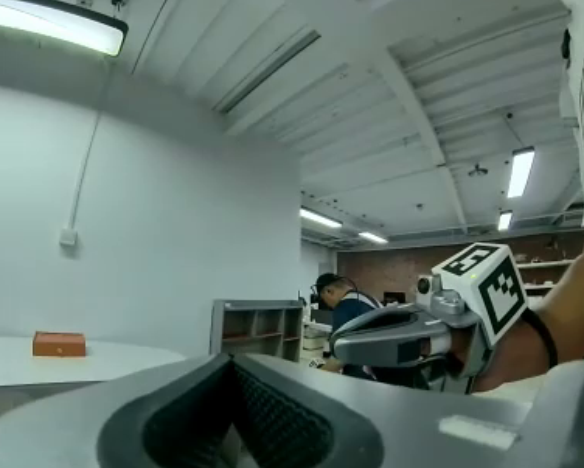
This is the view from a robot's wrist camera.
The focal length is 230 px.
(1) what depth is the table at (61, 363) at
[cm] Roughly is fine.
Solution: 60 cm.
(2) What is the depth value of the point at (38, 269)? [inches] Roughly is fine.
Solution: 30 in.
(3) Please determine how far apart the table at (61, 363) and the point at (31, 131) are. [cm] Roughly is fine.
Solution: 131 cm.
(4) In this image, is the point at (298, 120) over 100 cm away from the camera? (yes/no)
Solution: Yes.
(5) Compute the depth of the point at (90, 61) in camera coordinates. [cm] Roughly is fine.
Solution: 101 cm.
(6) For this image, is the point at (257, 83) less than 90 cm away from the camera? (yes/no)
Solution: No.
